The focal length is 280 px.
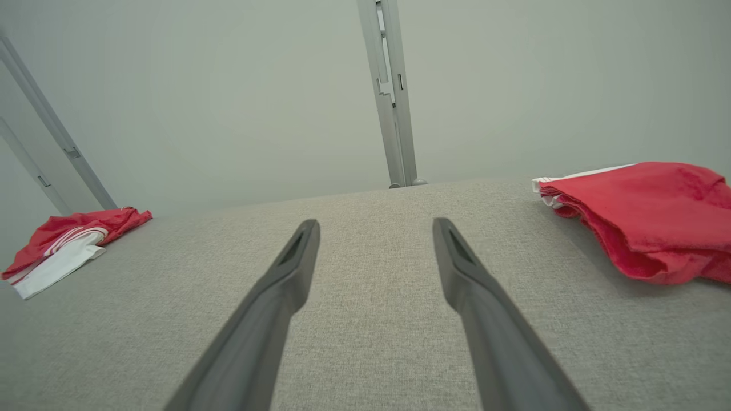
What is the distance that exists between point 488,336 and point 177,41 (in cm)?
88.1

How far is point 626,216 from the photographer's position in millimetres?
216

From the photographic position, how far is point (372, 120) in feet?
2.271

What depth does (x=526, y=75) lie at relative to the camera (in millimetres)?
594

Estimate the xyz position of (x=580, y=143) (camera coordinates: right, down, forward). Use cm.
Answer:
(50.0, -14.2, 64.3)

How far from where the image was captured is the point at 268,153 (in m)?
0.780

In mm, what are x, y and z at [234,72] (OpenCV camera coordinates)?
(-320, -323, 683)

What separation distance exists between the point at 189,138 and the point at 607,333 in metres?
0.944

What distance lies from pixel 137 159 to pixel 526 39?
1.096 meters

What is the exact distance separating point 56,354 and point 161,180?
73.3cm

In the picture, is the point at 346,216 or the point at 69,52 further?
the point at 69,52

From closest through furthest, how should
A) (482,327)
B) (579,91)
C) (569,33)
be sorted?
1. (482,327)
2. (569,33)
3. (579,91)

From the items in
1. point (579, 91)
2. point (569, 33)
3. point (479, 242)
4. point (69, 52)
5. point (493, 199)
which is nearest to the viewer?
point (479, 242)

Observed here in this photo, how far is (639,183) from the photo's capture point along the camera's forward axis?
25.9 centimetres

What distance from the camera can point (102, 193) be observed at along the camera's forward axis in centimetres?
95.2

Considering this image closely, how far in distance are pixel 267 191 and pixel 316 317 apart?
2.169ft

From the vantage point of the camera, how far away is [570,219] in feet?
0.982

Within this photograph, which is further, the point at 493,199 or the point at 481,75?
the point at 481,75

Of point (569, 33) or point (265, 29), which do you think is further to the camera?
point (265, 29)

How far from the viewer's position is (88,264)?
0.437m

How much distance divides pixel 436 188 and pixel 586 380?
0.301m

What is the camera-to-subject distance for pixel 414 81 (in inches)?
25.20

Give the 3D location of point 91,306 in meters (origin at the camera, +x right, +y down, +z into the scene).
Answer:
(-0.336, 0.125, 0.330)
